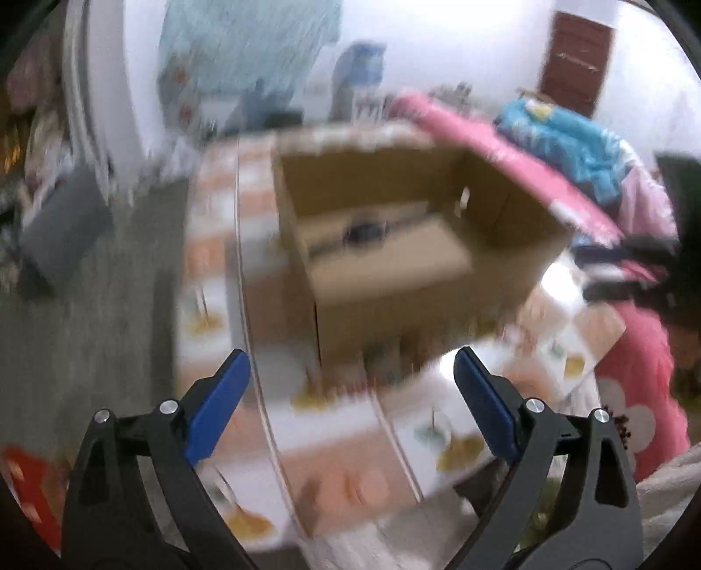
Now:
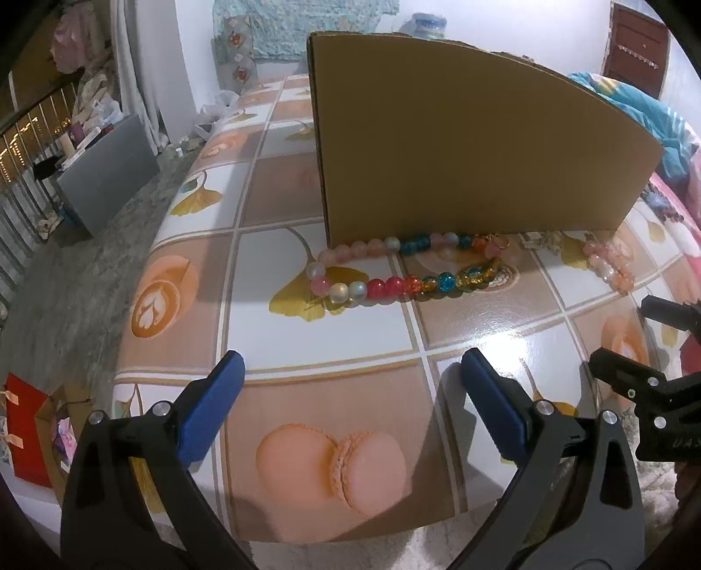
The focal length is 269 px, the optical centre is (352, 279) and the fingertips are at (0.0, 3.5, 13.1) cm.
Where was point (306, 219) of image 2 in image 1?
[298, 340]
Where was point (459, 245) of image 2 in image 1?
[401, 348]
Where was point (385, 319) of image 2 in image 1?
[361, 408]
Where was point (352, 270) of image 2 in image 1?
[337, 377]
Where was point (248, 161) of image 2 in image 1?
[234, 281]
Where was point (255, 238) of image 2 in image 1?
[266, 357]
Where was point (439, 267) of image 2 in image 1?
[389, 366]
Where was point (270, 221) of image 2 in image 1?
[272, 341]
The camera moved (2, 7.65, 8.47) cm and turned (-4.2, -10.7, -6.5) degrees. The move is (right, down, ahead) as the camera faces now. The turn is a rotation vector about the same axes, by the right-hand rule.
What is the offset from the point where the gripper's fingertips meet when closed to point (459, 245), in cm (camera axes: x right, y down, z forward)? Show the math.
Match in image 1: (401, 348)
Lens distortion: too large to triangulate
Depth ≈ 15.5 cm
Right of the camera ≈ 6.6 cm
Down from the camera ≈ -2.0 cm
From the fingertips = (right, down, depth) − fingertips = (6.6, -2.0, 15.5) − (0.0, 3.5, 13.1) = (6.6, -5.5, 2.4) cm
Would the fingertips close on that exact spot? no
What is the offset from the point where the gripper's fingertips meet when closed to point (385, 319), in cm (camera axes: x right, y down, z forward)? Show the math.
Match in image 1: (361, 408)
Lens distortion: too large to triangulate
Depth ≈ 12.8 cm
Right of the camera = (x − centre x) × depth ÷ focal length = (385 − 352) × 12.8 ÷ 269 = 1.6 cm
Down from the camera = (y − centre y) × depth ÷ focal length = (319 − 279) × 12.8 ÷ 269 = 1.9 cm
From the fingertips = (right, down, depth) − fingertips = (1.6, 1.9, 12.8) − (0.0, 3.5, 13.1) = (1.6, -1.6, -0.3) cm
Would the fingertips close on that exact spot? maybe
